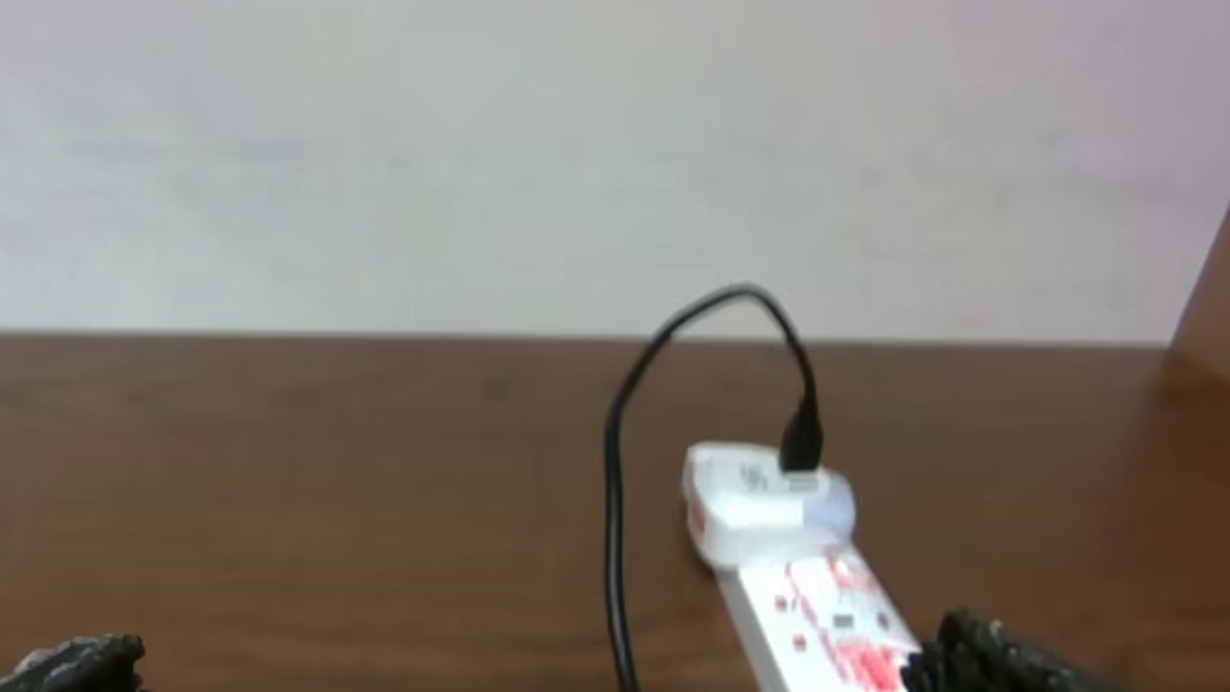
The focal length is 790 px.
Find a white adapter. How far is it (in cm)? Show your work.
Location: (824, 635)
Edge pixels: (748, 658), (887, 599)
Apparent size = √((887 − 748)² + (658 − 599)²) = 151 px
Physical size ≈ 6.5 cm
Depth = focal length × physical size / apparent size = 790 × 6.5 / 151 = 34.0 cm
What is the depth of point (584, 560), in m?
0.387
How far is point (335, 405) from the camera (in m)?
0.525
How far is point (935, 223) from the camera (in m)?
0.595
